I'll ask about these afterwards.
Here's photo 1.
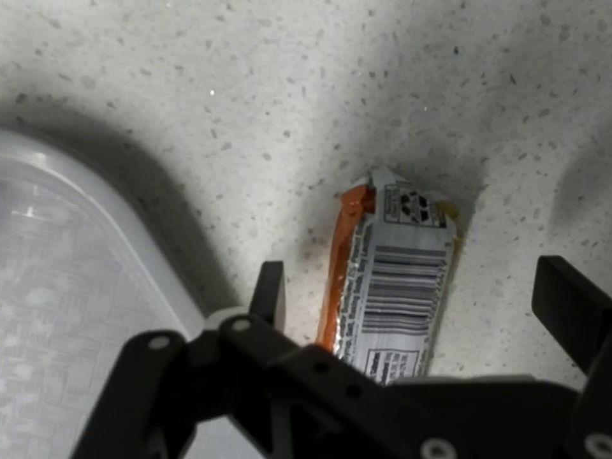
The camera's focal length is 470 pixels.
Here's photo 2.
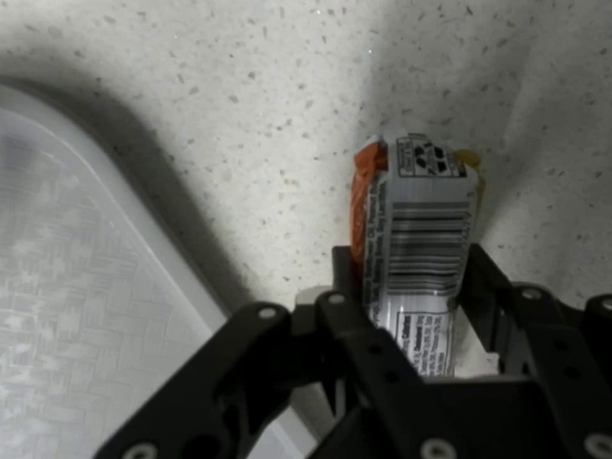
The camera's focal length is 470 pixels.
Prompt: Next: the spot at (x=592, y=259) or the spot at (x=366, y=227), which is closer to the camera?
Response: spot at (x=366, y=227)

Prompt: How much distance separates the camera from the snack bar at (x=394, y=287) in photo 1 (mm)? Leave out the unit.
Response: 156

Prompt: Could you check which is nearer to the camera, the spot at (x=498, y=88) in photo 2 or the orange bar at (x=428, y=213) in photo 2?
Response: orange bar at (x=428, y=213) in photo 2

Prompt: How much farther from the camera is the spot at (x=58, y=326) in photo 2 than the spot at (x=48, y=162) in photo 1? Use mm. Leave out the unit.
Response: 50

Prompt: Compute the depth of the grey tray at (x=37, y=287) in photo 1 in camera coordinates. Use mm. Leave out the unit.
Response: 172

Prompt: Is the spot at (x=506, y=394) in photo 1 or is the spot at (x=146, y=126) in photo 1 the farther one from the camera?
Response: spot at (x=146, y=126) in photo 1

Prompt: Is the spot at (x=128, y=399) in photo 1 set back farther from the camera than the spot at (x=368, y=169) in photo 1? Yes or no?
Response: no

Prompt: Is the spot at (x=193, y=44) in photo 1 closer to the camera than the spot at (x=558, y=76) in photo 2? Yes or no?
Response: yes

